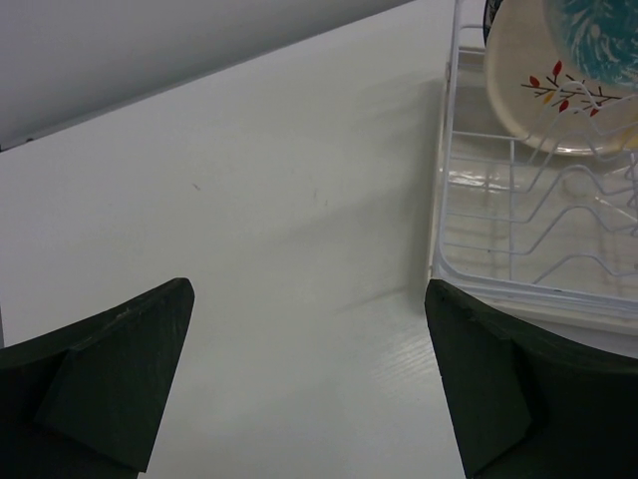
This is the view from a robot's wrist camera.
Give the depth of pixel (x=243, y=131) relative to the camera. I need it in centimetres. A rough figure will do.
46 centimetres
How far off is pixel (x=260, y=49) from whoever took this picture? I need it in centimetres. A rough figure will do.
55 centimetres
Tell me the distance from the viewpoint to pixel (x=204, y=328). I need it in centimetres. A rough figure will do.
38 centimetres
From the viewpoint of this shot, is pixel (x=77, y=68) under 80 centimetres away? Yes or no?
yes
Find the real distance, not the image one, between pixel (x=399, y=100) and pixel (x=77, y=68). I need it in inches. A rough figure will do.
16 inches
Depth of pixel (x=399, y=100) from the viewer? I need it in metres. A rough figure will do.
0.46 metres
